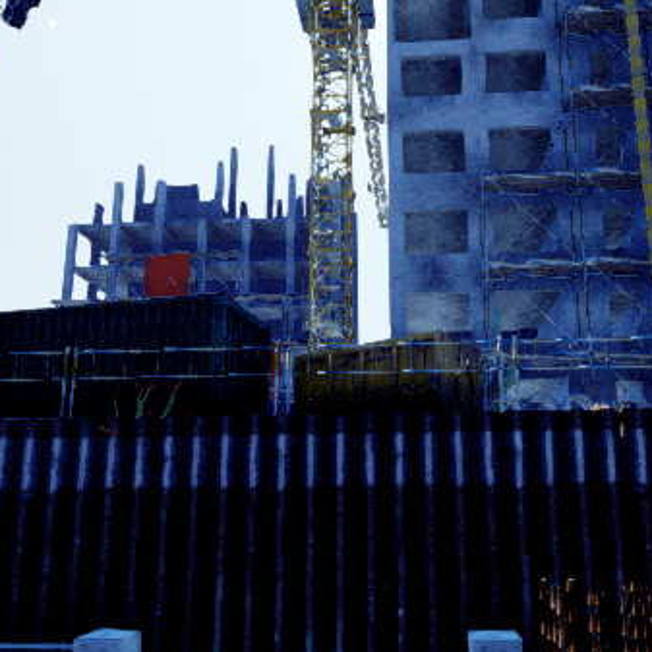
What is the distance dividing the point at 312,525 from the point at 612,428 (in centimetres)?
526

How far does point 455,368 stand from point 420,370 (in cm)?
127

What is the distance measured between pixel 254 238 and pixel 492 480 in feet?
174

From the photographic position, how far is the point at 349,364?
1279 centimetres

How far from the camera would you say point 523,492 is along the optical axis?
972 cm

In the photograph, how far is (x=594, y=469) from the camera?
9.78 meters

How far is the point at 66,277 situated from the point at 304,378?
164 ft

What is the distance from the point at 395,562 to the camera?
32.0 feet

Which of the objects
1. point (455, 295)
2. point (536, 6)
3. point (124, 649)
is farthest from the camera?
point (536, 6)

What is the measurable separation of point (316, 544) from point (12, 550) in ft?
17.4

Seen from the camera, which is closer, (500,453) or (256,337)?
(500,453)

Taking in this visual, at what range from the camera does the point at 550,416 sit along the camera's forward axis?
10.0 metres

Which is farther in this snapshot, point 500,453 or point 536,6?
point 536,6

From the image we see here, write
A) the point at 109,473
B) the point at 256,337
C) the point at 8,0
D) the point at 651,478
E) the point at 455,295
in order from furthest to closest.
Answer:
1. the point at 455,295
2. the point at 8,0
3. the point at 256,337
4. the point at 109,473
5. the point at 651,478

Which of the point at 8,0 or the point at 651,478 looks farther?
the point at 8,0

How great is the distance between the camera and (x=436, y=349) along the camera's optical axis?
1154cm

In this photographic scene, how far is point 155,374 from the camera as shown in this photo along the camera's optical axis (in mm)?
12277

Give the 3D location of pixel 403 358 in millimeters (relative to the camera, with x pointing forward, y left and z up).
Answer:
(12039, -1549, -689)

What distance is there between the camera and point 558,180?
2704 cm

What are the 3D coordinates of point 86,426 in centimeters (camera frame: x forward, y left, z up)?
(1122, 417, -183)

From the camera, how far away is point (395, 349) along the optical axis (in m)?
12.1

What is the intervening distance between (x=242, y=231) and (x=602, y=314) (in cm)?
3709

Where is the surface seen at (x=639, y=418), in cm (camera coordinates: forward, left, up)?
(977, -523, -156)
